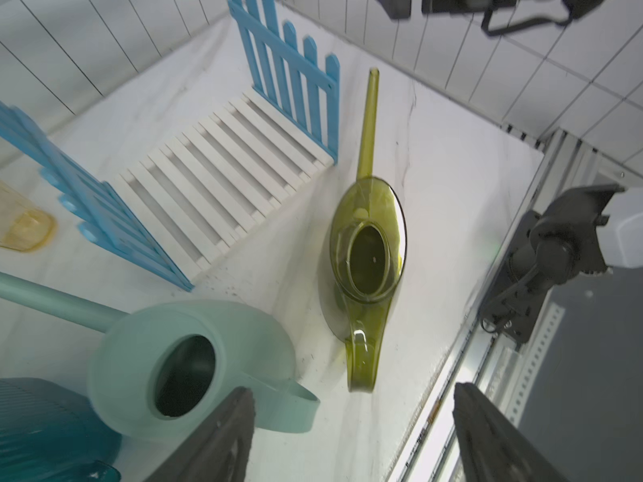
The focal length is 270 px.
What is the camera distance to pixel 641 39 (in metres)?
0.349

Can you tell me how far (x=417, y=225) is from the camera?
1.356 ft

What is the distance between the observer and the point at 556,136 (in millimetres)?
478

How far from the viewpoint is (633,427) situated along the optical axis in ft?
1.048

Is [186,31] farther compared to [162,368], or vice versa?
[186,31]

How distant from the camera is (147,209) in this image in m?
0.404

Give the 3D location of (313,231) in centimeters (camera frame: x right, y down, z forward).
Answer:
(-1.1, -1.3, 40.7)

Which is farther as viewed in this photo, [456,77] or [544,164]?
[456,77]

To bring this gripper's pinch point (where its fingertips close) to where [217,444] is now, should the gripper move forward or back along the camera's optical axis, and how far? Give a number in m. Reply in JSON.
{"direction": "back", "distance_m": 0.024}

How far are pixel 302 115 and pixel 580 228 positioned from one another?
1.263 feet

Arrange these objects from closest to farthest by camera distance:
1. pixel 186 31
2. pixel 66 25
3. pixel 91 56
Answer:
pixel 66 25
pixel 91 56
pixel 186 31

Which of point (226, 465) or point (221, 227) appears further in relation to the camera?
point (221, 227)

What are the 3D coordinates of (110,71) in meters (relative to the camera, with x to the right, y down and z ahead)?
(-0.383, -0.289, 0.513)

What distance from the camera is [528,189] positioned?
1.442ft

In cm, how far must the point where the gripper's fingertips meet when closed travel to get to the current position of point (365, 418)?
27.9

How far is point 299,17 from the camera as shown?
1.913 feet

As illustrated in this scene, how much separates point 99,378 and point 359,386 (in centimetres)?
18.9

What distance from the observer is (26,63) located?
434 mm

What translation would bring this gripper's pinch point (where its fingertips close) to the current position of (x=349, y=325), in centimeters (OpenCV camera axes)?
(2.0, 2.2, 14.9)

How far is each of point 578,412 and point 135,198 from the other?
659 mm

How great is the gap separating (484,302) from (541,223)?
0.126m

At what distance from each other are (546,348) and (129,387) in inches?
18.45

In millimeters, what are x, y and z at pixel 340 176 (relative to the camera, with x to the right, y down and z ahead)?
(32, -98, 441)

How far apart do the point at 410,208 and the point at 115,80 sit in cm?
56.3

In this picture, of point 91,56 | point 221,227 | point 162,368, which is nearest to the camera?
point 162,368

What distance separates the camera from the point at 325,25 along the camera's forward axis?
0.613m

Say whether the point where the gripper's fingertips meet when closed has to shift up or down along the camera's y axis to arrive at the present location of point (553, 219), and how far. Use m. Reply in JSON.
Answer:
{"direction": "up", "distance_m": 0.072}
